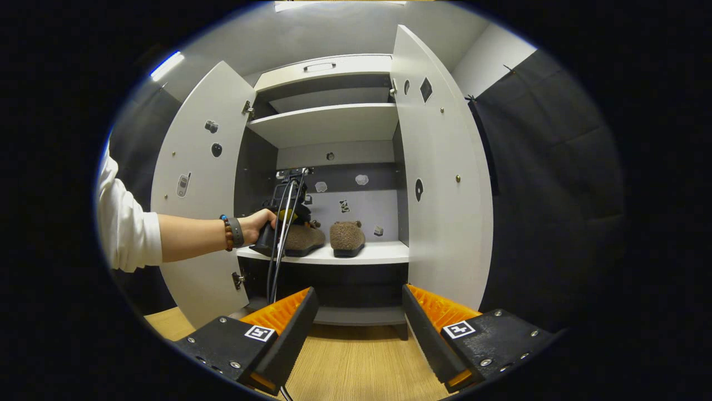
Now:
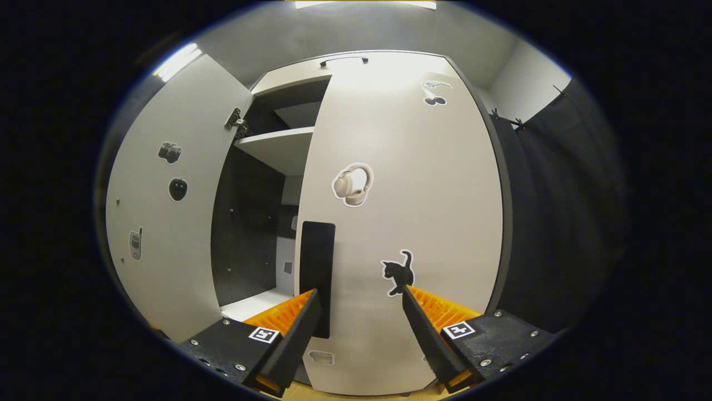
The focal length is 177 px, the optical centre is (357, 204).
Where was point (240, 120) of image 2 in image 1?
[250, 108]
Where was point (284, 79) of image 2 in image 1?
[276, 80]
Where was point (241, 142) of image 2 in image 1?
[251, 123]
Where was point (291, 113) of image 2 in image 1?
[281, 104]
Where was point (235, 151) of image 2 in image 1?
[247, 129]
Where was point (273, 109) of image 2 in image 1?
[268, 101]
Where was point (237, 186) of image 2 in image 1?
[249, 153]
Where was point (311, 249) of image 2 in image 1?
moved
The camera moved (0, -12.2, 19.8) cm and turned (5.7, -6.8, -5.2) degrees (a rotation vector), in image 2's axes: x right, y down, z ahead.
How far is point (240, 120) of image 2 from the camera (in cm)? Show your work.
Same point in image 1: (250, 108)
Lens distortion: too large to triangulate
Depth ≈ 29.1 cm
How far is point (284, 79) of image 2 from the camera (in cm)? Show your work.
Same point in image 1: (276, 80)
Lens distortion: too large to triangulate
Depth ≈ 29.9 cm
